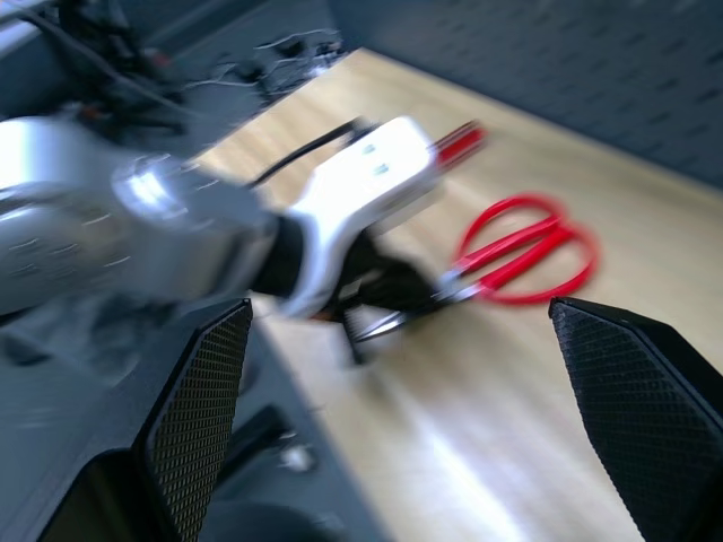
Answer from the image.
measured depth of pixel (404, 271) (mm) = 273
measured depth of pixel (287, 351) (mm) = 331
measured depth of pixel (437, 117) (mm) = 441
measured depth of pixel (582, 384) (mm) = 91
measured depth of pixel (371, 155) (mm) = 224
